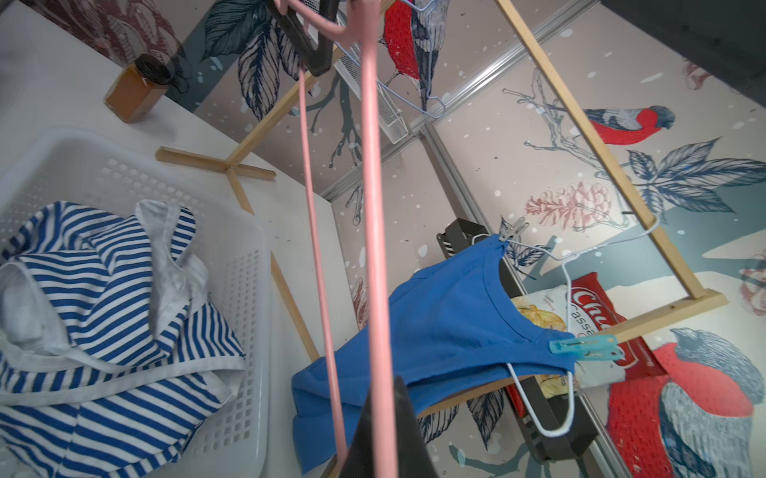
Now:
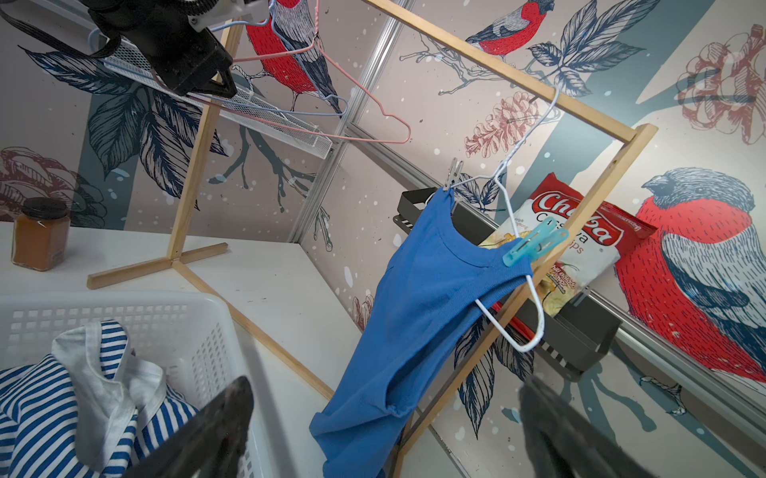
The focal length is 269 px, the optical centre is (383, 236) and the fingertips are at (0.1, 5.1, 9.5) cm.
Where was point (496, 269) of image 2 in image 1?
[539, 348]
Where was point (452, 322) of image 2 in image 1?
[474, 367]
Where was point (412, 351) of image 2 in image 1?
[428, 372]
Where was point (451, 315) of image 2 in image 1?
[478, 363]
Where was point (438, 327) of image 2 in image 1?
[460, 365]
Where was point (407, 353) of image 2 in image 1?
[421, 371]
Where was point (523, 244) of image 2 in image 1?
[575, 342]
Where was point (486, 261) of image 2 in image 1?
[529, 334]
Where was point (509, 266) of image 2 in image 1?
[553, 353]
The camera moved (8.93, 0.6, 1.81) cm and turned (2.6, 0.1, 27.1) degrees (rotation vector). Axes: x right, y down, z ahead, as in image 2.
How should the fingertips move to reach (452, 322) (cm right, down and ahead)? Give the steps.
Match in image 1: (474, 367)
Lens distortion: small
Corrected for the turn = (474, 367) rotated by (-2.6, -0.1, -27.1) degrees = (529, 325)
Parallax in x = 529 - 452 = 77 px
Pixels from centre = 529 - 383 = 146 px
Depth = (focal length * move right - pixels from centre * move ahead) / parallax = (269 * 8.93 - 146 * 1.81) / 77 = (2402.17 - 264.26) / 77 = 2137.91 / 77 = 27.8 cm
Right of the camera ≈ 7.1 cm
Down from the camera ≈ 8.3 cm
From the fingertips = (right, down, depth) - fingertips = (7.1, 8.3, 27.8) - (0.1, 5.1, 9.5) = (7.0, 3.2, 18.3) cm
Between the fingers? no
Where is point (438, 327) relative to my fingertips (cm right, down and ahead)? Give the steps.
Match in image 1: (460, 365)
Lens distortion: small
Corrected for the turn = (460, 365) rotated by (-2.6, -0.1, -27.1) degrees = (515, 329)
Parallax in x = 515 - 438 = 77 px
Pixels from centre = 515 - 383 = 132 px
Depth = (focal length * move right - pixels from centre * move ahead) / parallax = (269 * 8.93 - 132 * 1.81) / 77 = (2402.17 - 238.92) / 77 = 2163.25 / 77 = 28.1 cm
Right of the camera ≈ 5.7 cm
Down from the camera ≈ 8.9 cm
From the fingertips = (right, down, depth) - fingertips = (5.7, 8.9, 28.1) - (0.1, 5.1, 9.5) = (5.6, 3.8, 18.6) cm
Between the fingers? no
